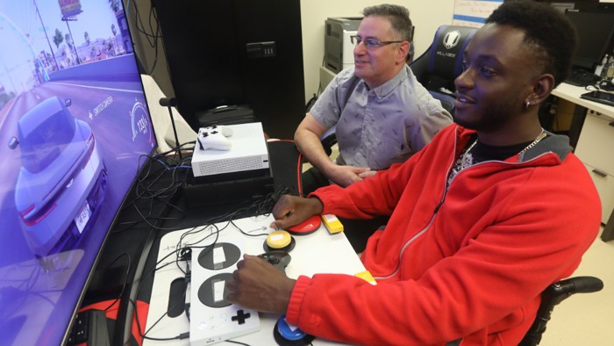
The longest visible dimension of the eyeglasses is 0.15 meters.
